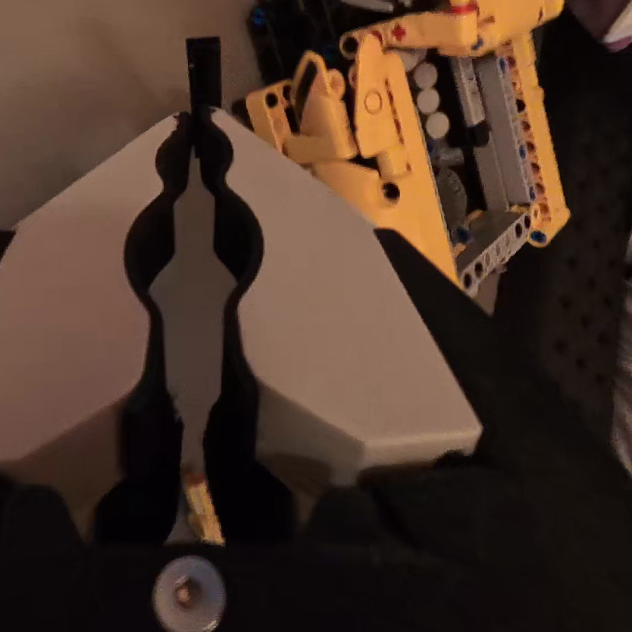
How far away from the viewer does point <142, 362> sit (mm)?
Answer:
75mm
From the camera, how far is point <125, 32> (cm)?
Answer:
14.6cm
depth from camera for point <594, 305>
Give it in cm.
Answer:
35.3cm
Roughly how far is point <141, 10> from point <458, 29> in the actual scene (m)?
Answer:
0.084m
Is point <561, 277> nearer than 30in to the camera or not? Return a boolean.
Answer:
true
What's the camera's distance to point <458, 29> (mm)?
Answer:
149mm
